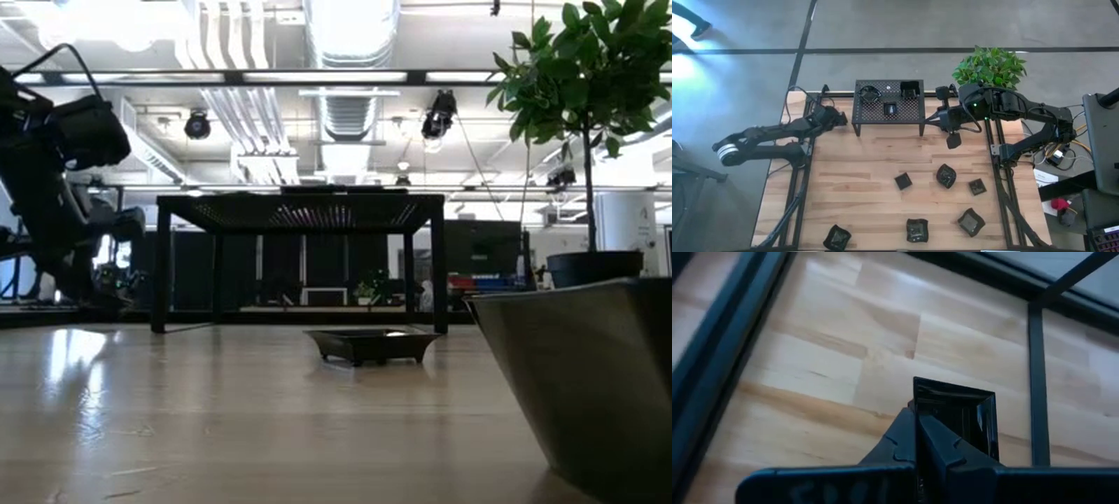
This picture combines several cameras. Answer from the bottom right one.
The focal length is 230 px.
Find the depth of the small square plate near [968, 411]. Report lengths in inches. ~5.0 inches
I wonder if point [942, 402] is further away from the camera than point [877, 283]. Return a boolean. false
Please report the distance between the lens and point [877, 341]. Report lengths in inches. ~6.4 inches
